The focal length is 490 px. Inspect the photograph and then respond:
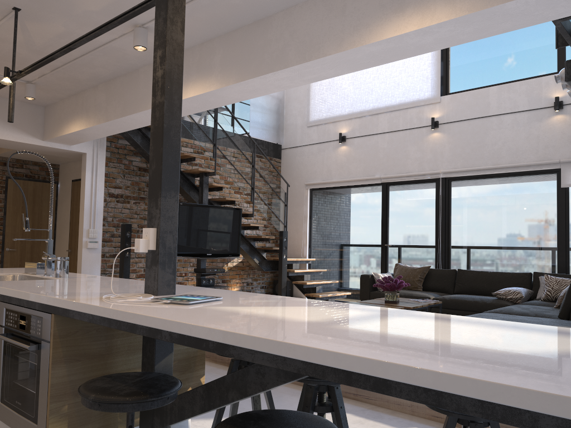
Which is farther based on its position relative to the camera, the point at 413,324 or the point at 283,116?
the point at 283,116

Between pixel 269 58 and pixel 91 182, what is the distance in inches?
161

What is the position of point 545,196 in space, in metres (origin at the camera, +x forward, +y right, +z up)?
(6.61, 3.47, 0.34)

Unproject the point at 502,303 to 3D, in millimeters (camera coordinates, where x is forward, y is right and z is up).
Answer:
(5674, 2486, -940)

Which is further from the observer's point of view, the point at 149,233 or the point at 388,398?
the point at 388,398

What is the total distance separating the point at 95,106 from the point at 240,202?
3.78 metres

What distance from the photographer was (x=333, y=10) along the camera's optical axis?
10.9 feet

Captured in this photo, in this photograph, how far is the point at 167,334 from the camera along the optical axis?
150cm

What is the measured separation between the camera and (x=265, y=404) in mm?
3561

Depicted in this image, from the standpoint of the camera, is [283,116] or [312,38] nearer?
[312,38]

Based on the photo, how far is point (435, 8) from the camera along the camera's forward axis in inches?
111

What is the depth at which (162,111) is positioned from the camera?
219 centimetres

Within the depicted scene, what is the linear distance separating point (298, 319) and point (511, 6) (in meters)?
2.11

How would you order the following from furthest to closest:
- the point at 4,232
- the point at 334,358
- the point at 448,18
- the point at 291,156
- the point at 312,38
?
the point at 291,156 → the point at 4,232 → the point at 312,38 → the point at 448,18 → the point at 334,358

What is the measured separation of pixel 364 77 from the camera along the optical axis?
8.52 meters

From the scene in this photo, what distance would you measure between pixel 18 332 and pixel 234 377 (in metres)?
1.13

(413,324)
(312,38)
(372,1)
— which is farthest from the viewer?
(312,38)

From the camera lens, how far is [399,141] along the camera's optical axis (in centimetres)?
802

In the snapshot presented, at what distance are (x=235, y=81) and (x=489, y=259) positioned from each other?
484 cm

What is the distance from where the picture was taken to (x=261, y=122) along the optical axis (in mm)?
9235

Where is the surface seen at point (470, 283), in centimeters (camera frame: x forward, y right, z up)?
(658, 247, -82)

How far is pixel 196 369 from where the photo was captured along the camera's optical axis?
255cm

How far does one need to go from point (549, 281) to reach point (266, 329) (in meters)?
5.39
